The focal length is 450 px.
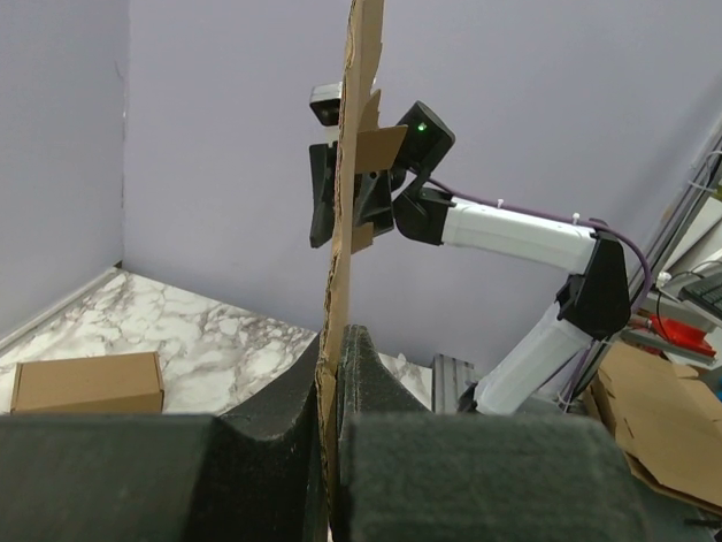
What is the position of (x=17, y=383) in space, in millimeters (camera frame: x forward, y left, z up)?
(606, 466, -153)

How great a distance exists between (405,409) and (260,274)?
36.93 inches

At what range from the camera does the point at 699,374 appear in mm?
1236

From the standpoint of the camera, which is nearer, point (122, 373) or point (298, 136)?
point (122, 373)

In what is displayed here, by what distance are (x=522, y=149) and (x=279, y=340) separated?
23.19 inches

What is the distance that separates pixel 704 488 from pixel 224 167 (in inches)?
43.07

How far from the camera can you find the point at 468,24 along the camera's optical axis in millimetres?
720

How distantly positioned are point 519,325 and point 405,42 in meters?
0.599

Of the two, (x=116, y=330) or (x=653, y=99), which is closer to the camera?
(x=653, y=99)

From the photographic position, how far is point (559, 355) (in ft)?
1.963

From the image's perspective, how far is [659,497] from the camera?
81.2cm

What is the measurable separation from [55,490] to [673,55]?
908mm

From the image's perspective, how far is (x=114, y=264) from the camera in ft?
3.274

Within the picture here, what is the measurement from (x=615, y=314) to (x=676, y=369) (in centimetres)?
90.1

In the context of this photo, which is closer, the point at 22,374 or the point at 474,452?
the point at 474,452

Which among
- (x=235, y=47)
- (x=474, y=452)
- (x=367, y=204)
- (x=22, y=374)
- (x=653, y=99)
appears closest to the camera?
(x=474, y=452)

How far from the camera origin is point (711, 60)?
0.693 meters

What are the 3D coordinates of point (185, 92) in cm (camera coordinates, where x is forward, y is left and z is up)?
(84.8, 32.9, 33.4)

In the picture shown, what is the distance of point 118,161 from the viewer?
90.6 cm

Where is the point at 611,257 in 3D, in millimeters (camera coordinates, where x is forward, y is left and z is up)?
(532, -298, 16)

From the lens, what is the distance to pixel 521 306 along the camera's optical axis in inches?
36.90

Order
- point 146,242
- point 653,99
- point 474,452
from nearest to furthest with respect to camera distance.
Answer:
1. point 474,452
2. point 653,99
3. point 146,242

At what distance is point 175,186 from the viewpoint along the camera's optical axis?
0.935 metres
